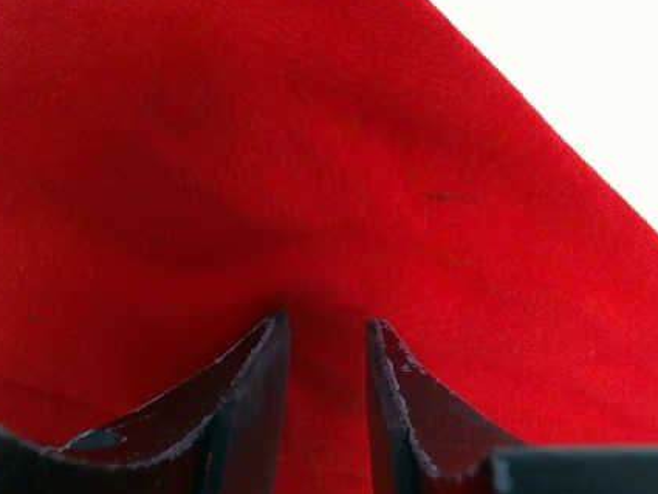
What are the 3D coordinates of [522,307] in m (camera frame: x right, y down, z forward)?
(0.060, 0.019, 0.186)

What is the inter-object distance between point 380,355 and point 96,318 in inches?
2.53

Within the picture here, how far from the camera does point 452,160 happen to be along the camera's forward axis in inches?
6.41

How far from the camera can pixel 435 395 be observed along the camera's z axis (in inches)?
3.69

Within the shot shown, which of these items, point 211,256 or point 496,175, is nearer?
point 211,256

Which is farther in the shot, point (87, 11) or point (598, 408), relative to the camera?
point (598, 408)

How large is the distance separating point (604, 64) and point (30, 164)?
0.16 meters

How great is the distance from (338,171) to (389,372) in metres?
0.06

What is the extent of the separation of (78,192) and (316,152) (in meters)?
0.05

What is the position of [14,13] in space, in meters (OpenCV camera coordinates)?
(-0.058, -0.043, 0.114)

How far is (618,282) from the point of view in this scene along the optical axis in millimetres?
200

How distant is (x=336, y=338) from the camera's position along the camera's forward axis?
0.16 meters

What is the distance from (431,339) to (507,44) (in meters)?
0.09

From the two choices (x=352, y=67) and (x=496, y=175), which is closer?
(x=352, y=67)

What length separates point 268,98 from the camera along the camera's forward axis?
0.441 feet

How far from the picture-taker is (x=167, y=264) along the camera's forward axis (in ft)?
0.45

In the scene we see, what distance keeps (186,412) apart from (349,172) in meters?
0.08

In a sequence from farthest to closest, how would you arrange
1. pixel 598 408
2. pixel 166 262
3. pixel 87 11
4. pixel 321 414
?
pixel 598 408 > pixel 321 414 > pixel 166 262 > pixel 87 11

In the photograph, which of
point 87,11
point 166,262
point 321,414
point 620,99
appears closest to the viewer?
point 87,11

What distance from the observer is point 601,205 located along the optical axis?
0.19 metres

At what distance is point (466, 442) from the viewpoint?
0.07 metres

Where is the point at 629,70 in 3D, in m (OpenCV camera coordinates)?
(0.093, -0.055, 0.185)

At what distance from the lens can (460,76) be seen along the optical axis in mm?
155
